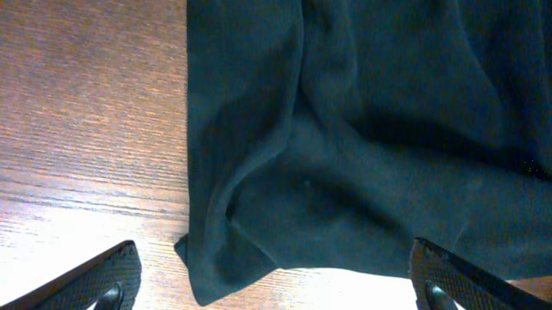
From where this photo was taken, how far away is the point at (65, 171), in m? 0.171 m
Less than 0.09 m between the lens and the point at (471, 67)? No
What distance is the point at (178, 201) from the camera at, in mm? 178 mm
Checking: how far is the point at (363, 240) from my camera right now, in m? 0.180 m
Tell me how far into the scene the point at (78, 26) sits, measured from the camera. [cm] 15.8 cm
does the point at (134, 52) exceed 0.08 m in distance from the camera Yes
